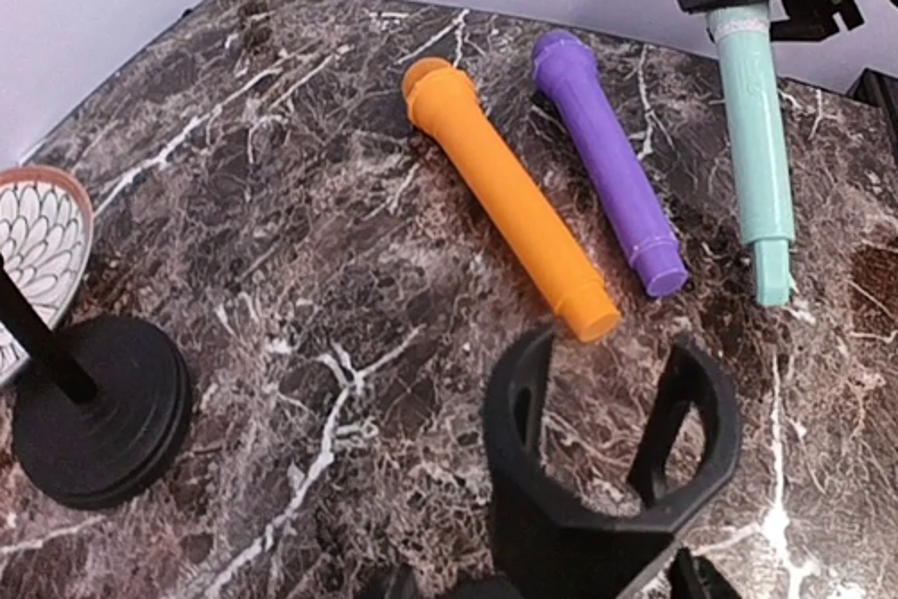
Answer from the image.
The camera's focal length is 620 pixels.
Query: Trimming the picture from its right side, which would disappear sooner: the teal microphone @ x=757, y=138 or the empty black stand clip @ x=590, y=546?
Result: the teal microphone
Query: Pulling the empty black stand clip @ x=590, y=546 toward the side edge of the photo it's farthest from: right or left?
Result: left
Query: For someone facing the lens head-on, which arm, left or right, would have to reach across their body to touch the teal microphone @ x=757, y=138?
Result: right
Query: With fake shallow focus locked on the nearest part of the scene, which of the teal microphone @ x=757, y=138 or the empty black stand clip @ x=590, y=546 would look crisper?
Result: the empty black stand clip
